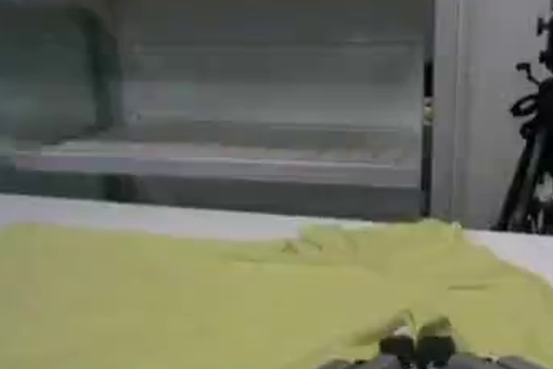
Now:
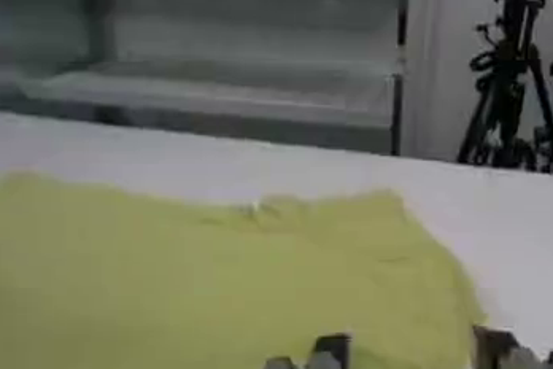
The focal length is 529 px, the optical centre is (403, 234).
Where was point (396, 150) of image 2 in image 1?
[427, 213]
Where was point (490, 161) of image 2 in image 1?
[541, 219]
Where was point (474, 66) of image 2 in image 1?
[515, 111]
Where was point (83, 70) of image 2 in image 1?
[83, 139]
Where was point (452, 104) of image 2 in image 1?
[491, 156]
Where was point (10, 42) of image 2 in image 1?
[0, 111]
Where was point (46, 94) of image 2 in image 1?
[37, 166]
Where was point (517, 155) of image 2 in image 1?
out of view
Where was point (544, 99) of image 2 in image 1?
out of view
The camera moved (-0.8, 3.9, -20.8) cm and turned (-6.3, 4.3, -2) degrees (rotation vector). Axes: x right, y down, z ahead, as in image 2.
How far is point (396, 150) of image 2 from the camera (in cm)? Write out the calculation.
In image 1: (427, 213)
Lens distortion: small
Corrected for the turn = (427, 213) rotated by (6.3, -4.3, 2) degrees = (389, 154)
Parallax in x = 389 − 396 = -7 px, too small to triangulate
Estimated depth ≈ 109.2 cm
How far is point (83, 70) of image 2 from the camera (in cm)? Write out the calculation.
In image 1: (83, 139)
Lens distortion: small
Corrected for the turn = (83, 139) rotated by (6.3, -4.3, 2) degrees = (21, 58)
Parallax in x = 21 − 83 = -62 px
Pixels from centre = 21 − 403 = -382 px
Depth = (focal length × move right − pixels from centre × move ahead) ÷ parallax = (529 × (-0.8) − (-382) × (-20.8)) ÷ (-62) = (-423.2 − 7945.6) ÷ (-62) = -8368.8 ÷ (-62) = 135.0 cm
